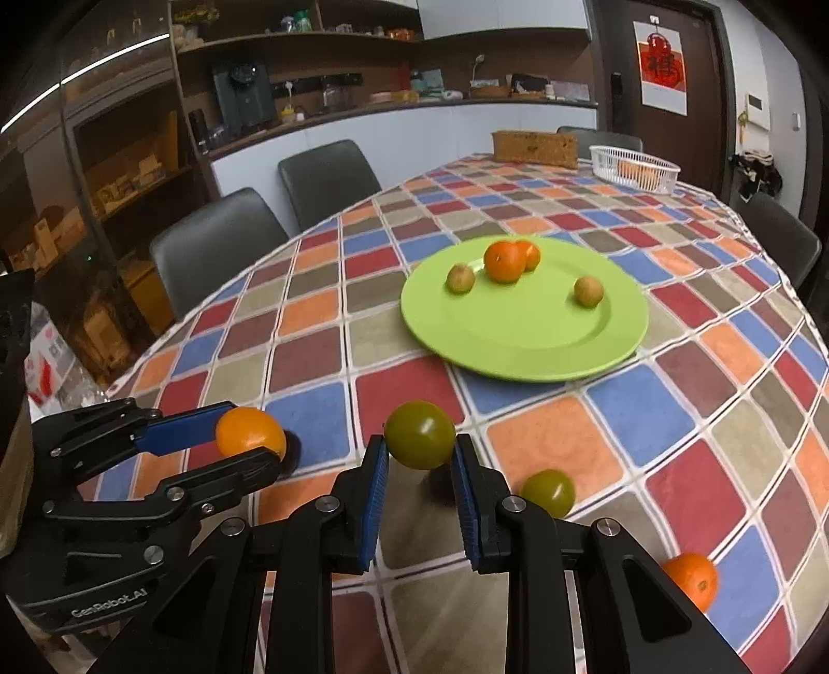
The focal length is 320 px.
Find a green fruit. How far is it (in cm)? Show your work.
Location: (418, 431)
Opposite edges: (384, 435), (454, 435)
Apparent size = 454 - 384 = 70 px
Actual size ≈ 2.5 cm
Distance from the camera = focal length × actual size / apparent size = 320 × 2.5 / 70 = 11.4 cm
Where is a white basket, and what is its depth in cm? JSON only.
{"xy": [614, 165], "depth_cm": 58.1}
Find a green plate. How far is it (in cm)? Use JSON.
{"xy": [525, 331], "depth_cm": 24.6}
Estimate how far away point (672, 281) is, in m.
0.278
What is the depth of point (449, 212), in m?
0.489
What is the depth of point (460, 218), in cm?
46.1
